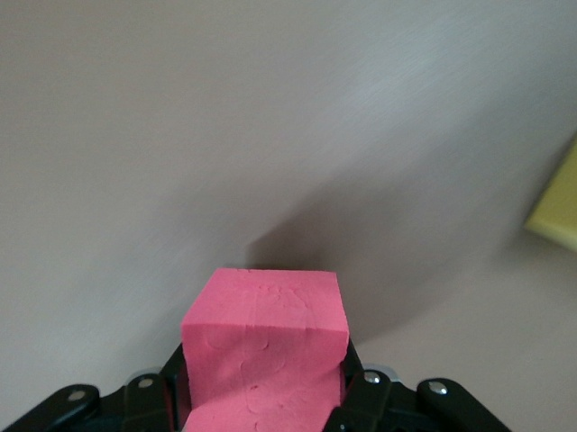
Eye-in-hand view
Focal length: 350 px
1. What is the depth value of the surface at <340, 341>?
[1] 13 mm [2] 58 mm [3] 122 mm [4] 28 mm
3
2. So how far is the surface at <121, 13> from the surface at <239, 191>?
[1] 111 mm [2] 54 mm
1
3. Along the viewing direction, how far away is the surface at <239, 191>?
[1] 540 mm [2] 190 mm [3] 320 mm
2
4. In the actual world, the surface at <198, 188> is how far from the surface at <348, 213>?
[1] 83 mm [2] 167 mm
1
